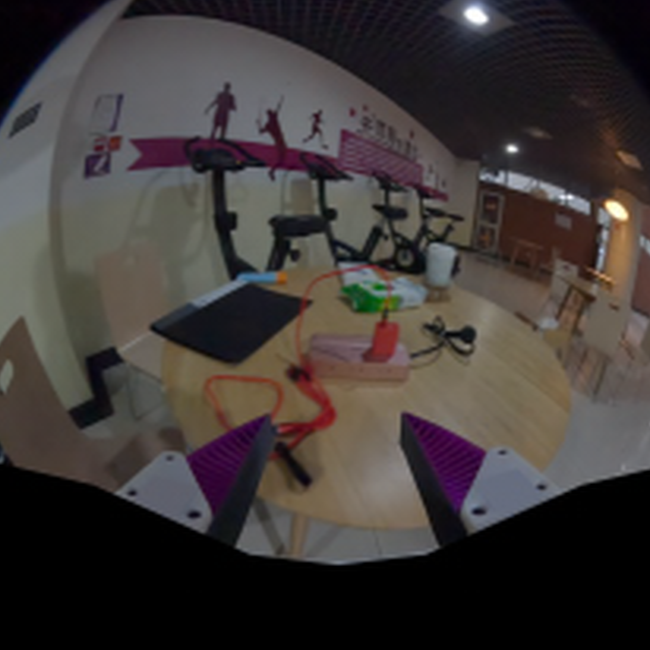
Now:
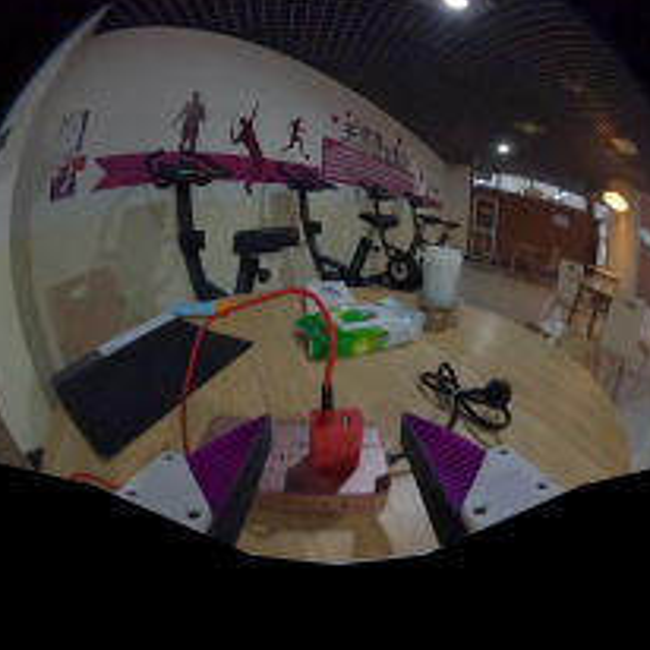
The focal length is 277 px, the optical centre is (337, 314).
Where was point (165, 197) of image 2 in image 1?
[197, 179]
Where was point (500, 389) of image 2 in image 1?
[470, 332]
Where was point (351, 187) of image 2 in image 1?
[365, 177]
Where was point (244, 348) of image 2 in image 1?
[307, 305]
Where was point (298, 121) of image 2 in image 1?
[319, 114]
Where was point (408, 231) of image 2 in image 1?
[415, 222]
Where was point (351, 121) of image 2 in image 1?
[368, 115]
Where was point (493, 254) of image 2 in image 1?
[496, 248]
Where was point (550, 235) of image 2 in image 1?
[552, 234]
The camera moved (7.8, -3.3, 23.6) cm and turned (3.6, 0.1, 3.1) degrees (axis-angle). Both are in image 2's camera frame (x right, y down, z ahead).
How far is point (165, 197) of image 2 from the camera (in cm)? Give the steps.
Match in image 1: (197, 179)
Lens distortion: too large to triangulate
Depth ~ 142.7 cm
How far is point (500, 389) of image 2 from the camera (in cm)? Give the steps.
Match in image 1: (470, 332)
Lens distortion: too large to triangulate
Depth ~ 26.0 cm
